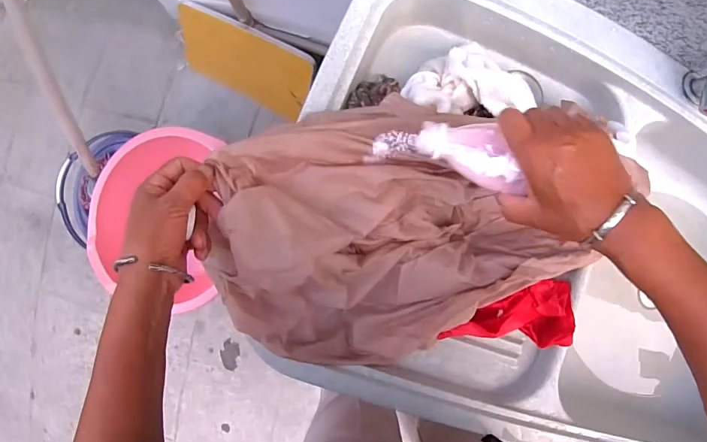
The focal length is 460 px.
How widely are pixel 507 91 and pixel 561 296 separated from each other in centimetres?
25.2

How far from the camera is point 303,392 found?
1.28 meters

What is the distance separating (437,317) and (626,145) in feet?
1.04

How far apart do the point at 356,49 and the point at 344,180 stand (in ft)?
0.53

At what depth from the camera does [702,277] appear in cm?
26.2

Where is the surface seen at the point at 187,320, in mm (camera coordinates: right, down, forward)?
(-490, 275, 1265)

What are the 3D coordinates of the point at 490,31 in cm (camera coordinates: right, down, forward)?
(16.5, -24.7, 53.8)

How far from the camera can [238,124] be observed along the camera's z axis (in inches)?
49.16

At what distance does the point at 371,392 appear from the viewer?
18.66 inches

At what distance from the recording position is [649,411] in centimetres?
58.0

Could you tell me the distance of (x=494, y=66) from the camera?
1.646ft

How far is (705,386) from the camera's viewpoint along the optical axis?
0.826 ft

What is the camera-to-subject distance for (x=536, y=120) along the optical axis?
13.49 inches

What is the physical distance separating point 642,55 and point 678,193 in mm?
321

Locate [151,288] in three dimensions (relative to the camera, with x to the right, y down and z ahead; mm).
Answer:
(-155, 47, 325)

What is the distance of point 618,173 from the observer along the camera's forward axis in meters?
0.30
